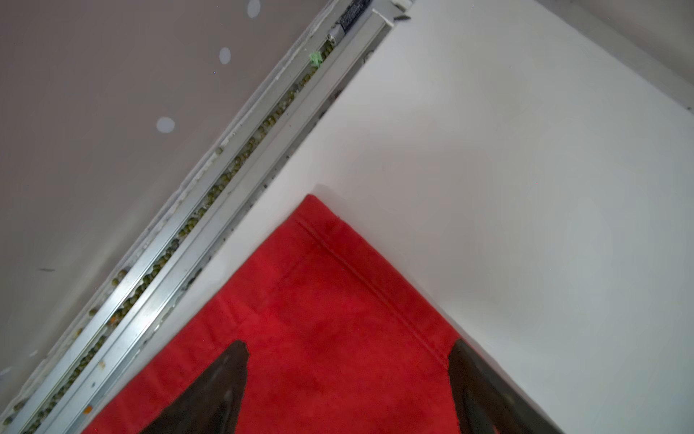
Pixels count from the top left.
Along the direction of approach, how far does the red cloth @ (348, 341) lie ahead of the tips?
1.6 cm.
The red cloth @ (348, 341) sideways from the fingers: how far?
0.2 cm to the right.
